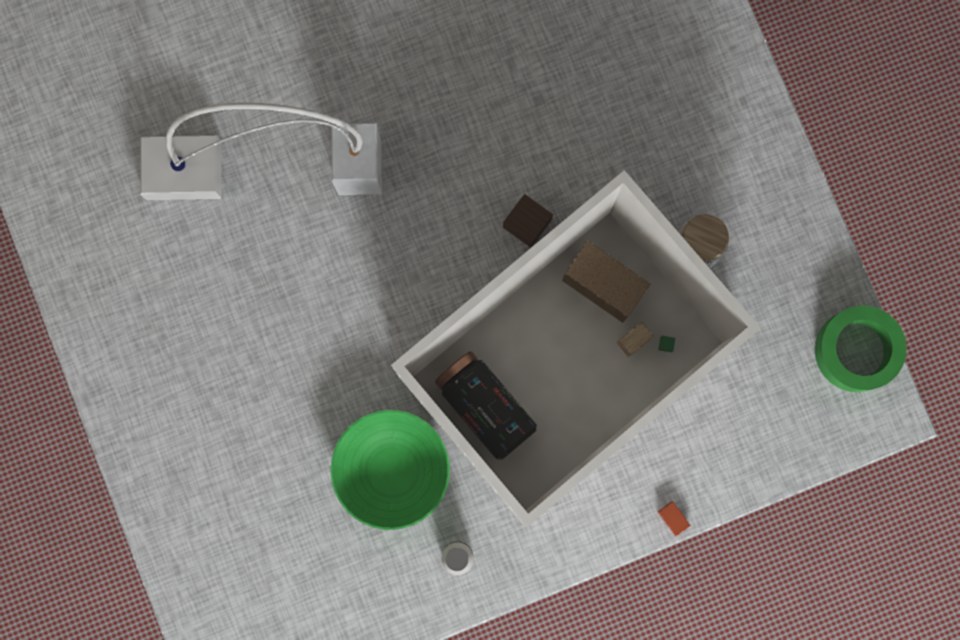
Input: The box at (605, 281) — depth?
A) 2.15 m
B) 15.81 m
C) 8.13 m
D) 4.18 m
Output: A)
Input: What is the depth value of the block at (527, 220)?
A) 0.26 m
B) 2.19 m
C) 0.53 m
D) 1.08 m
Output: B)
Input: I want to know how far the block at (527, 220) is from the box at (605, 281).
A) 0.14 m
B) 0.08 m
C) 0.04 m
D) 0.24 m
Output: A)
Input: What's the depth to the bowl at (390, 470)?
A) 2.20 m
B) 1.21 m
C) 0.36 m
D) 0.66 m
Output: A)
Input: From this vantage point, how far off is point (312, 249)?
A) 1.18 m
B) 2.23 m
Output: B)
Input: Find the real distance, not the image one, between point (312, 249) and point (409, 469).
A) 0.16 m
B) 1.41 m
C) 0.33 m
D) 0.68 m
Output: C)
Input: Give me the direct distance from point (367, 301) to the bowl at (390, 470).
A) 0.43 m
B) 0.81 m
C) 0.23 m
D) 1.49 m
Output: C)
